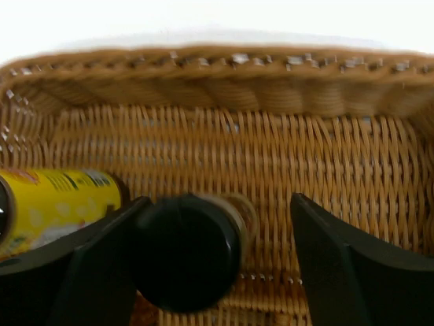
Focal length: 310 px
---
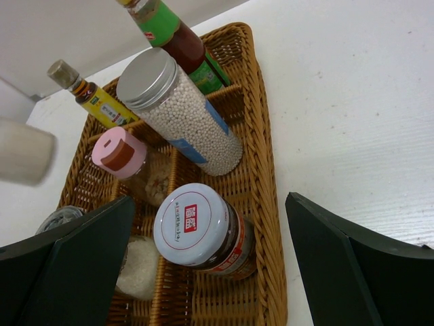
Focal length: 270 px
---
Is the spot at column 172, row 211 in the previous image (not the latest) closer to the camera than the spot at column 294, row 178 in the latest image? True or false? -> true
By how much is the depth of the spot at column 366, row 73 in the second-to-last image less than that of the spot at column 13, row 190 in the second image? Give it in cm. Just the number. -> 43.3
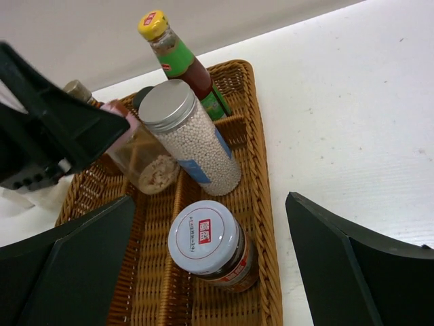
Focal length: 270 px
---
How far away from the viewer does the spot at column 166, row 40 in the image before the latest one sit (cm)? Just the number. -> 27.9
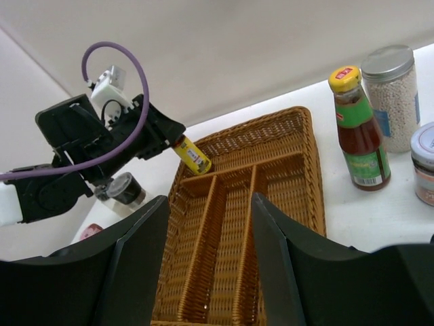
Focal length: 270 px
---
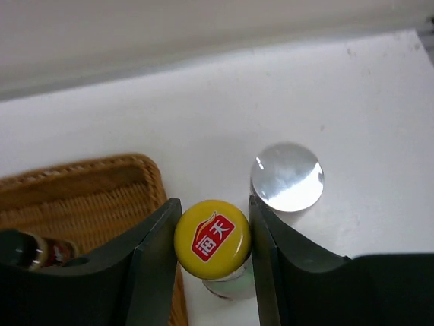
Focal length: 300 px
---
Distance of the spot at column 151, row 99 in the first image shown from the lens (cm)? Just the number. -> 20.8
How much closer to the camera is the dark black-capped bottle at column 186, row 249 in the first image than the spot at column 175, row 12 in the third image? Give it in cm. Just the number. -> 44.6
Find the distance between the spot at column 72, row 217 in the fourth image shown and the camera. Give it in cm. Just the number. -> 84.9
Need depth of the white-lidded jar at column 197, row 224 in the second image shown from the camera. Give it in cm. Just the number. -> 19.2
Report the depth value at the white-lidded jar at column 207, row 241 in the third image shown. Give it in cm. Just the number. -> 21.5
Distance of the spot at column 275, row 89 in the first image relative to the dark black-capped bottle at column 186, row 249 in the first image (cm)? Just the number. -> 10.9
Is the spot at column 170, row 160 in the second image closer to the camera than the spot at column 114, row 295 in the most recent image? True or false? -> false
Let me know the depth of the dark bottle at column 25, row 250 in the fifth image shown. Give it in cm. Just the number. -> 27.3
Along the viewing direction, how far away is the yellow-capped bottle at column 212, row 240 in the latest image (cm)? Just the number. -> 11.3
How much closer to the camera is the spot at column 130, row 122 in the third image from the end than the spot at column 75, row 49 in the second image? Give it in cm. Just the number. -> 36.0
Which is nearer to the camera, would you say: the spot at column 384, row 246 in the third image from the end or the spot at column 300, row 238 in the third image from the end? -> spot at column 384, row 246 in the third image from the end
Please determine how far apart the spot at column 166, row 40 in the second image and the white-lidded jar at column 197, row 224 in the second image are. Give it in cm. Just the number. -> 19.7
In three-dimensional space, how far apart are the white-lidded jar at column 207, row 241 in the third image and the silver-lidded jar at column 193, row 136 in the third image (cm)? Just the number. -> 10.4
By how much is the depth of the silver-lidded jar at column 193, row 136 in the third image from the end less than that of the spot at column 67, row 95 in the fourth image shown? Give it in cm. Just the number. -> 64.0
